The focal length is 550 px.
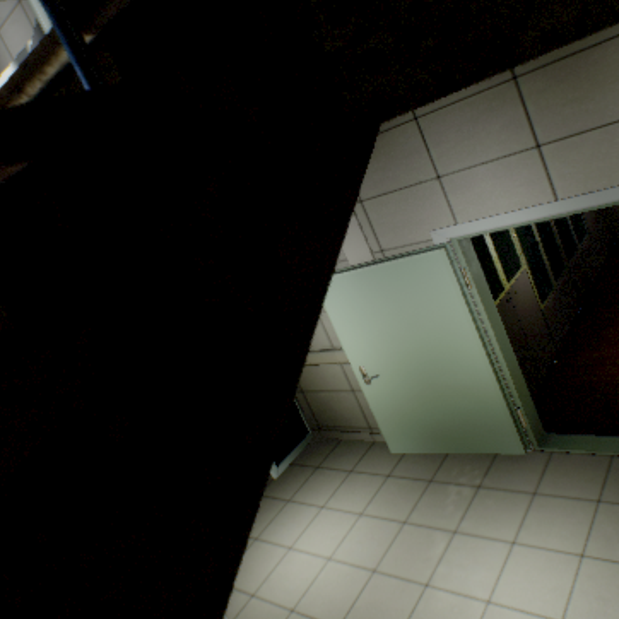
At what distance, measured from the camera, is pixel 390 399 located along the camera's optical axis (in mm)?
5444

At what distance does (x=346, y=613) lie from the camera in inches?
170

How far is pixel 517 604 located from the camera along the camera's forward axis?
12.2ft

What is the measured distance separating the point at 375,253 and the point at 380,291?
35cm

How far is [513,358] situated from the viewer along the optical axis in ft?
15.6

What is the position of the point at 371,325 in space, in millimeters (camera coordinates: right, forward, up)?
(605, 5126, -128)

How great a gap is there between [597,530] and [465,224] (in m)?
2.36

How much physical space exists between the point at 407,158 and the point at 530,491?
113 inches

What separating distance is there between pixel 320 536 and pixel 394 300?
7.39 feet

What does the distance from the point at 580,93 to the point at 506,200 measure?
2.98 ft

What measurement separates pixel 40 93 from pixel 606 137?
3.41m

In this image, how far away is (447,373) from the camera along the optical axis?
491cm

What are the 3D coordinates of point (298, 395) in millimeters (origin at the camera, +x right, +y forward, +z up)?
(-99, 6746, -996)

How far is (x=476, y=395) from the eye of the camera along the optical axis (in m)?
4.85

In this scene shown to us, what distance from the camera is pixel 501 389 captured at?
470 cm

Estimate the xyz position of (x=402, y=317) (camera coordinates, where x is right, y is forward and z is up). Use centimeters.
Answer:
(85, 488, -5)

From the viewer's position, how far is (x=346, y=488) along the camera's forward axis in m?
5.69

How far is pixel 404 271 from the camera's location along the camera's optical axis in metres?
4.64
